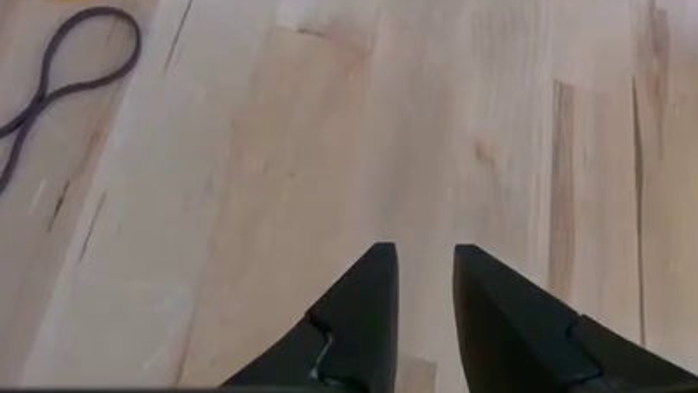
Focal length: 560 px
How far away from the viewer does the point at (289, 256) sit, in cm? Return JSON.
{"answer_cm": 20.9}
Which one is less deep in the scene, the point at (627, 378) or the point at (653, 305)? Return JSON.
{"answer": "point at (627, 378)"}
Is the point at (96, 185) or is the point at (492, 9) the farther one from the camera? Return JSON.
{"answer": "point at (492, 9)"}
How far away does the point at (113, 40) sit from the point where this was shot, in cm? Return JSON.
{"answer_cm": 22.0}
